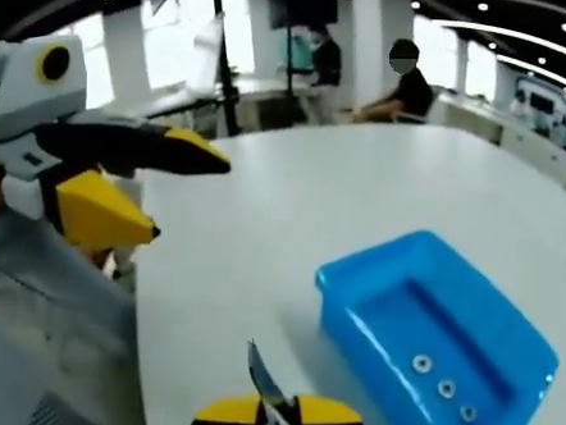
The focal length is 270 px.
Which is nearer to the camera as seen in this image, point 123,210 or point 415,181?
point 123,210

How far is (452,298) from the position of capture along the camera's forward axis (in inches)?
7.49

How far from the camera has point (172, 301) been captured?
223mm

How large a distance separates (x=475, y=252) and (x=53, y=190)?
15.23 inches

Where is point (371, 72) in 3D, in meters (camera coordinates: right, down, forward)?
(1.172, -1.932, 3.178)

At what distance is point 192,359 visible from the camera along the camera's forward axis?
0.570 ft

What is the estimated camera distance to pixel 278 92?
1.957 meters

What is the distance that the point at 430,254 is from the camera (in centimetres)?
21.2

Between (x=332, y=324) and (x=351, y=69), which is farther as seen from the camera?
(x=351, y=69)

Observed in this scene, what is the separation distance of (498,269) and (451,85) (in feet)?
18.707

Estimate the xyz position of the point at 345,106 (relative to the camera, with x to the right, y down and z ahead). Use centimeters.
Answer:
(102.4, -180.0, 424.3)

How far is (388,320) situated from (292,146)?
18.17 inches

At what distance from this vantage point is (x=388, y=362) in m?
0.119

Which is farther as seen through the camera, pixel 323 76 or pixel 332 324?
pixel 323 76

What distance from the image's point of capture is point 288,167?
48.3 centimetres

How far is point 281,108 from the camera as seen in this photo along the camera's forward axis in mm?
2317

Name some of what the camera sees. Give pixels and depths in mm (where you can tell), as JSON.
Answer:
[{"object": "mesh chair", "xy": [18, 359]}, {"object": "blue container", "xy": [382, 306], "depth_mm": 210}, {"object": "tweezers", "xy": [261, 374]}, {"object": "white table", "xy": [299, 223], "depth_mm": 326}]

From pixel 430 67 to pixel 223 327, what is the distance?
213.44 inches
